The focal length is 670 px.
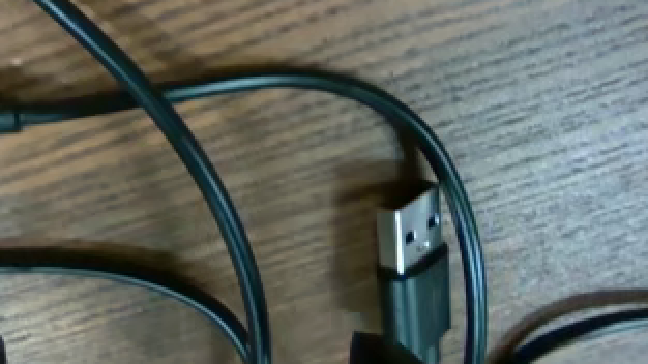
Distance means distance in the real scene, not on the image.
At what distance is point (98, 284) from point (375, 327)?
0.053m

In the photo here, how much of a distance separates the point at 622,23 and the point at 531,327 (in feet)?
0.198

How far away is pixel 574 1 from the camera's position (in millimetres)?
118

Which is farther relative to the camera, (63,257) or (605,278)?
(605,278)

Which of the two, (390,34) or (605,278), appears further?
(605,278)

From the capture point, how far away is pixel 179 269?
11.6 centimetres

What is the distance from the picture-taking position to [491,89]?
12.1 cm

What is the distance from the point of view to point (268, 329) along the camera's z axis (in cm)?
12.0

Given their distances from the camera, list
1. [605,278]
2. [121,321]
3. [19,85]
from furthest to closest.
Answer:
[605,278], [121,321], [19,85]

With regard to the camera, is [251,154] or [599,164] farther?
[599,164]

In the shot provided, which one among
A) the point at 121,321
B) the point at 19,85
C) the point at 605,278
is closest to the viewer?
the point at 19,85

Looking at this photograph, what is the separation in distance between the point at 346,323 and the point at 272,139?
41 mm

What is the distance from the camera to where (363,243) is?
0.125 metres

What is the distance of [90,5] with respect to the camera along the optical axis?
3.68 inches

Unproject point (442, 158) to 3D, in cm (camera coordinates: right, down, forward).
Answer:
(1.9, -0.4, 11.9)

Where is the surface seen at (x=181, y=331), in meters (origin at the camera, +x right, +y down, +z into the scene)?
(-0.026, 0.027, 0.122)

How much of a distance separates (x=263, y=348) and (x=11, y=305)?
44mm

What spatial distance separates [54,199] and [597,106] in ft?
0.312

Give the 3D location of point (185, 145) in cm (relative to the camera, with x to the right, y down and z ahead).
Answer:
(-2.1, -0.5, 10.0)

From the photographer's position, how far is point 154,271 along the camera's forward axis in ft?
0.377

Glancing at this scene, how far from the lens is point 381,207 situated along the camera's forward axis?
123mm

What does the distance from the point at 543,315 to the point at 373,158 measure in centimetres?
5.2

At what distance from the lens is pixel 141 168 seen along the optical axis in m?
0.107
